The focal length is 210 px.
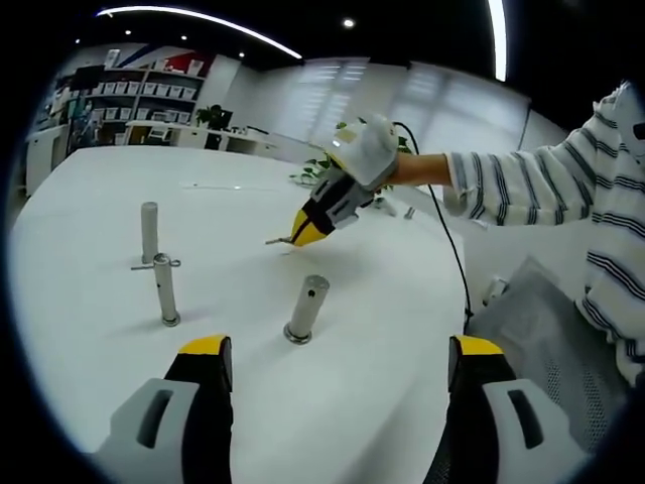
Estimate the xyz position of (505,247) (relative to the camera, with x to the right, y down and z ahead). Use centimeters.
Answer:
(187.1, 1.2, 183.9)

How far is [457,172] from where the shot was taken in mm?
245

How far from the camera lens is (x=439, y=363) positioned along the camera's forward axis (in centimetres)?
21.1

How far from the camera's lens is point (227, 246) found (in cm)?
26.1

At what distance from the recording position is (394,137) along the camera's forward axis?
19.5 centimetres

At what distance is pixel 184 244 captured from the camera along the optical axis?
8.77 inches

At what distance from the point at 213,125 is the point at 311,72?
2.157 metres

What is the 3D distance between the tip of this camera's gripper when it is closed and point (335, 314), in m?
0.121

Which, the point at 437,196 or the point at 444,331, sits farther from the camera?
the point at 437,196

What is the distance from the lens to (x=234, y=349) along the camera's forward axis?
14.3 centimetres

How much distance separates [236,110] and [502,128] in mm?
5438

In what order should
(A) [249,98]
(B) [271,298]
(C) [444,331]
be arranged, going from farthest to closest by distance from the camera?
(A) [249,98]
(C) [444,331]
(B) [271,298]

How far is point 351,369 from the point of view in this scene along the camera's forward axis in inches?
6.75

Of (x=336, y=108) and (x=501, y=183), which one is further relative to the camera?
(x=336, y=108)

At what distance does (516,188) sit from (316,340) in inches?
12.91

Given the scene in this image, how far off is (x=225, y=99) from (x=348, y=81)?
311.6 centimetres

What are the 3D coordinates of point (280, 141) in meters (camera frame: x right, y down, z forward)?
(-1.069, -1.987, 3.618)

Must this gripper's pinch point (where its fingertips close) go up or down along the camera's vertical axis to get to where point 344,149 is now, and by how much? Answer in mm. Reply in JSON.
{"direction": "up", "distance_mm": 158}

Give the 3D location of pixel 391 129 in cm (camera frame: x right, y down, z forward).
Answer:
(5.6, -11.9, 19.0)

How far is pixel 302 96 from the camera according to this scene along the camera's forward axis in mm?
3255

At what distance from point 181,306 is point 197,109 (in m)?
5.338

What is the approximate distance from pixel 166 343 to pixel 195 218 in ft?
0.751

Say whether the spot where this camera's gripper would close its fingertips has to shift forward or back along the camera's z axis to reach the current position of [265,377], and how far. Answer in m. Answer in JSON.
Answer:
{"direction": "forward", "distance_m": 0.018}

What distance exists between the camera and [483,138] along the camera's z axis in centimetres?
181.6

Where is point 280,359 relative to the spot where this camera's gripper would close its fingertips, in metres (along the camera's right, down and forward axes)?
(-0.050, 0.035, 0.039)

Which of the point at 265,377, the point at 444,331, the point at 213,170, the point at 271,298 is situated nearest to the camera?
the point at 265,377

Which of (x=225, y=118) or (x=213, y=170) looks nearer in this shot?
(x=213, y=170)
